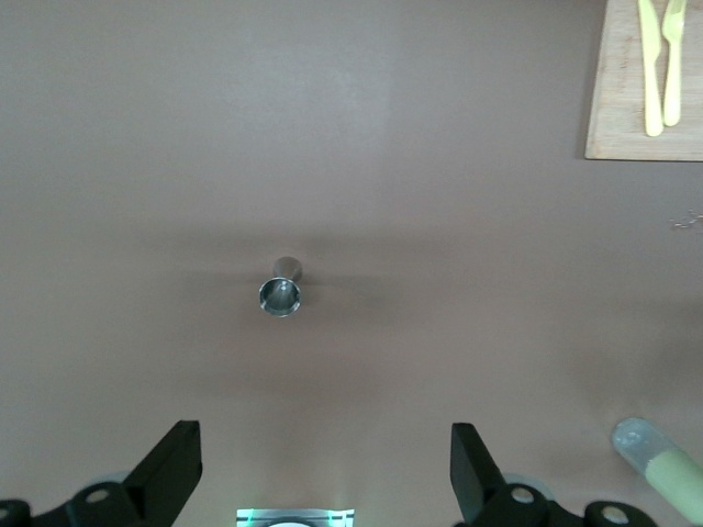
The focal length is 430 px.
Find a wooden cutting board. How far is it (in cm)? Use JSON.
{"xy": [620, 122], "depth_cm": 56.0}
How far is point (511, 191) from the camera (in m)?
0.593
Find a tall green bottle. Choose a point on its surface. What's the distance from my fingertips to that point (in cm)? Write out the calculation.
Where the fingertips would meet: pixel (328, 429), depth ≈ 16.4 cm
Tall green bottle: pixel (664, 467), depth ≈ 63.4 cm
Ahead = object depth - fingertip depth = 63.4 - 16.4 = 47.0 cm
Right of the fingertips ≈ 47.4 cm
Down from the fingertips ≈ 23.7 cm
Straight-line distance = √(ahead² + right² + down²) = √(47.0² + 47.4² + 23.7²) = 70.8 cm
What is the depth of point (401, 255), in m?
0.606
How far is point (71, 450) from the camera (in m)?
0.650
